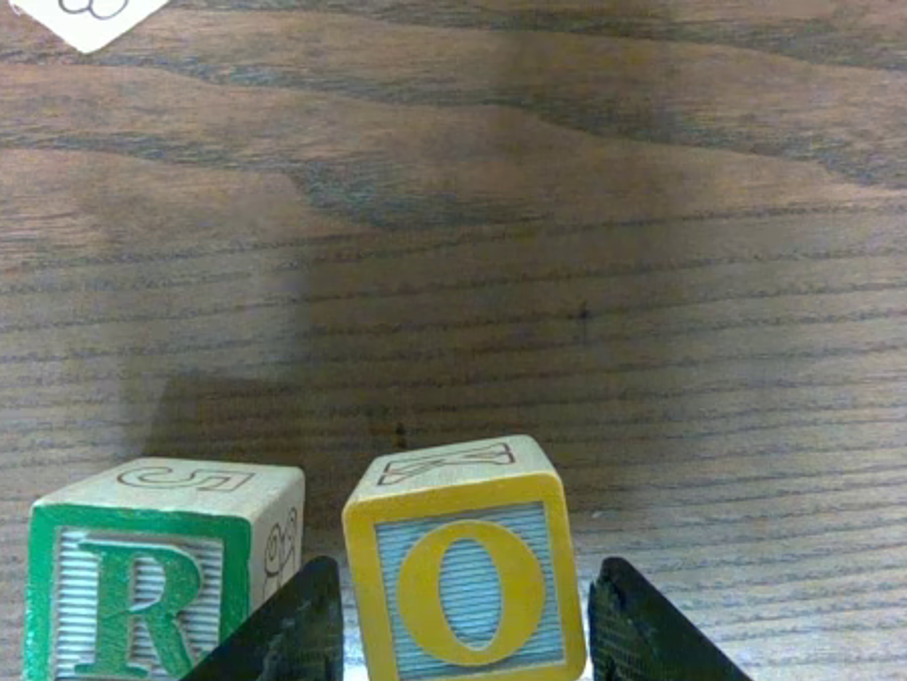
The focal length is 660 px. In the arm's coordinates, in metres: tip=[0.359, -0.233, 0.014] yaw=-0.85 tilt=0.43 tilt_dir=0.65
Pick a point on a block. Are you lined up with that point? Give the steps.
Block: pixel (459, 542)
Where the gripper would land: (454, 596)
Offset right in the picture ~ 0.000 m
Offset up in the picture ~ 0.011 m
Picture right, in the arm's axes = (cos(yaw), sin(yaw)) = (cos(-0.85), sin(-0.85)) = (0.660, -0.751)
Picture up, in the arm's axes = (-sin(yaw), cos(yaw)) = (0.751, 0.660)
Move = offset right * picture right + offset up * picture up = 0.000 * (0.660, -0.751) + 0.011 * (0.751, 0.660) = (0.008, 0.007) m
Goal = tip + move = (0.359, -0.233) + (0.008, 0.007) = (0.367, -0.226) m
Distance to move = sqrt(0.008**2 + 0.007**2) = 0.011 m
Lined up (within 0.02 m)? 0.011 < 0.02, so yes
